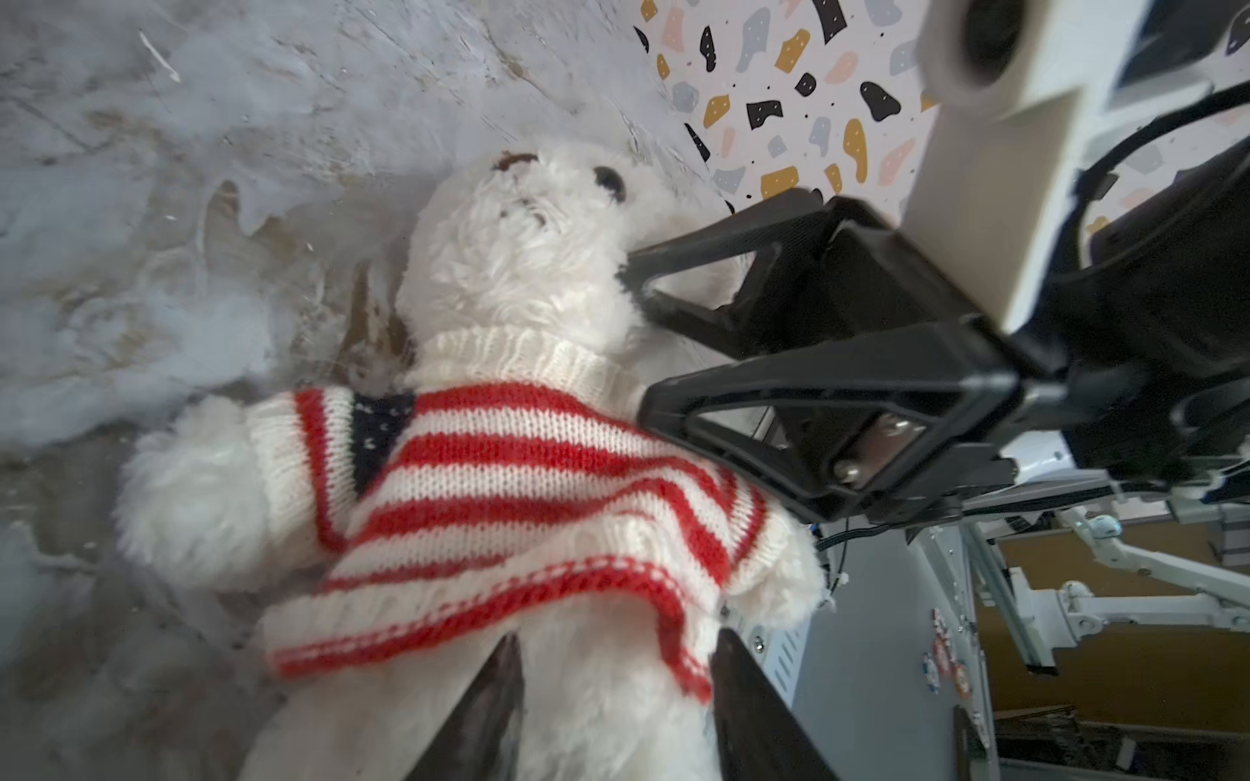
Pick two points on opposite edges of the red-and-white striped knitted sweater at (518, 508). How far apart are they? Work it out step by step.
Physical size ~ 14.1 cm
Edge pixels: (314, 496), (786, 525)
Apparent size = sqrt((786 - 314)**2 + (525 - 496)**2) = 473 px
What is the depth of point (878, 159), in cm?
52.7
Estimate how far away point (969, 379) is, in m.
0.105
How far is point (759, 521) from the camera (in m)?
0.142
